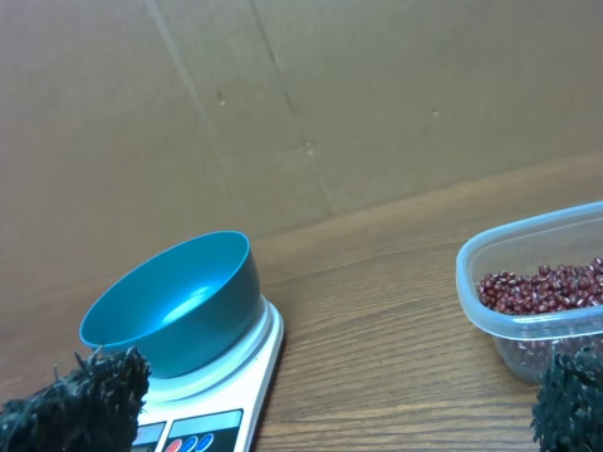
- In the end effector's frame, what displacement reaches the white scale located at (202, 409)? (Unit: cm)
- left 12.2 cm, down 20.9 cm, forward 17.0 cm
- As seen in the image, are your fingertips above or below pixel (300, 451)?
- above
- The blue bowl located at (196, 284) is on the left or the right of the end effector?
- left
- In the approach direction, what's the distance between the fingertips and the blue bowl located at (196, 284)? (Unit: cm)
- about 31.9 cm
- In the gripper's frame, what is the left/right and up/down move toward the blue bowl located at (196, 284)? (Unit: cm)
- left 17.4 cm, down 18.3 cm
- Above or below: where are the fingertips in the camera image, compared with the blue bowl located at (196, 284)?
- below
